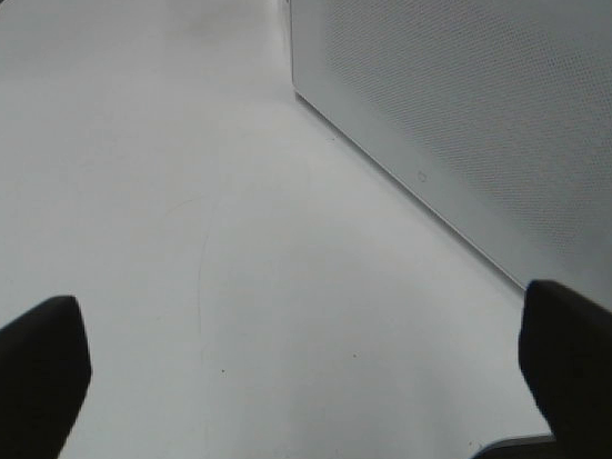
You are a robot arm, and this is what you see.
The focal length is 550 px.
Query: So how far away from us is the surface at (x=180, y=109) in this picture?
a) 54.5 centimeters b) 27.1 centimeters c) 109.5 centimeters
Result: a
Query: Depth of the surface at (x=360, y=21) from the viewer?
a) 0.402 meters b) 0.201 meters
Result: a
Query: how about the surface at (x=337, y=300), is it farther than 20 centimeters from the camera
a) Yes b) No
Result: a
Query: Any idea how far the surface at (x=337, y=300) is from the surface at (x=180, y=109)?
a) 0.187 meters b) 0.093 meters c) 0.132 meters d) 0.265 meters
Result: d
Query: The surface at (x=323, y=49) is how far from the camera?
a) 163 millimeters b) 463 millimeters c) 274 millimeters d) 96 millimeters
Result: b
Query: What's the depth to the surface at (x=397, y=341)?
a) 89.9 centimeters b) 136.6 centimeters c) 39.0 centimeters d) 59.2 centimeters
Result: c
